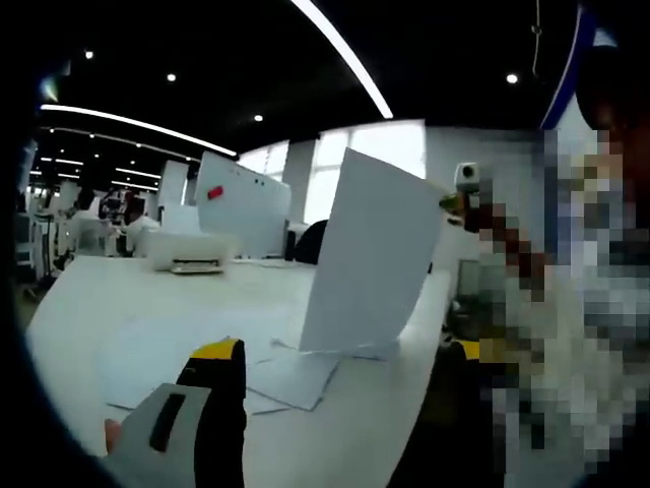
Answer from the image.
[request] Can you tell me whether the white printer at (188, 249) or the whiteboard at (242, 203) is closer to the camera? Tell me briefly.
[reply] The white printer, I think.
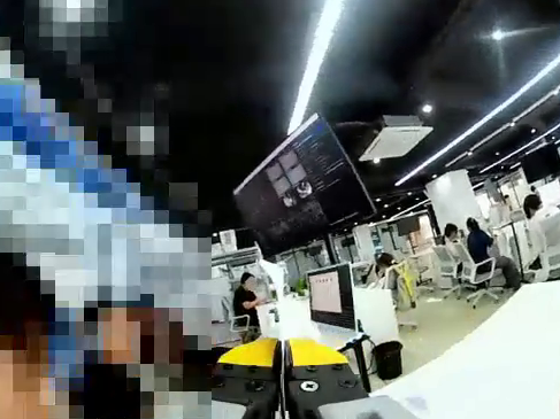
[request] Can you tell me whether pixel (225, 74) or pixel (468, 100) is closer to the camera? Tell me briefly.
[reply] Pixel (225, 74), I think.
